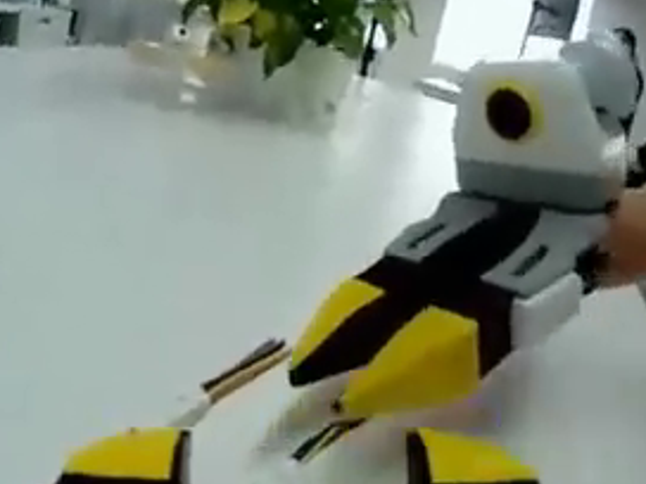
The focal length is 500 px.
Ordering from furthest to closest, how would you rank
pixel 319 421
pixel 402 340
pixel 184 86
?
pixel 184 86
pixel 319 421
pixel 402 340

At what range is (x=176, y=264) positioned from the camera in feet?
0.955

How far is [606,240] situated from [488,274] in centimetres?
5.9

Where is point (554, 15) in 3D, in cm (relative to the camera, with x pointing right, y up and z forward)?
(135.3, 127.7, 245.0)

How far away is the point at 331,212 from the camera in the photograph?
1.428 ft

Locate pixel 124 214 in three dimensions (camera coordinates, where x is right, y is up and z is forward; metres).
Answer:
(-0.139, 0.018, 0.332)

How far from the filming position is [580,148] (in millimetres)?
187

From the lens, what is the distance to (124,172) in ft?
1.326

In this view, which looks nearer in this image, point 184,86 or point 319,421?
point 319,421

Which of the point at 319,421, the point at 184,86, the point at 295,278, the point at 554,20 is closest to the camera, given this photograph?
the point at 319,421

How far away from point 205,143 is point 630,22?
5.359 metres

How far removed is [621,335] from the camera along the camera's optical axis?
1.116 feet

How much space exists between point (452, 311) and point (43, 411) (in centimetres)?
15.7

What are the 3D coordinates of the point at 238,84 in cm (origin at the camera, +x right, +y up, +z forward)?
(-12.3, 23.0, 70.0)

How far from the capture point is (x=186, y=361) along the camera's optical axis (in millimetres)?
216

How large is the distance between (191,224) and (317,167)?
23.5 centimetres

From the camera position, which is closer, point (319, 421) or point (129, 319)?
point (319, 421)

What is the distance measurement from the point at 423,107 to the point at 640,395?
1276mm

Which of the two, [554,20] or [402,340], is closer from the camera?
[402,340]

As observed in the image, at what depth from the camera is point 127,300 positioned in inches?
9.60

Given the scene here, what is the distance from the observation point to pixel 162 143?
50.1cm

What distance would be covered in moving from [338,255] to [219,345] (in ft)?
0.477

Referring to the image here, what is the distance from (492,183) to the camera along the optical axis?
229 mm
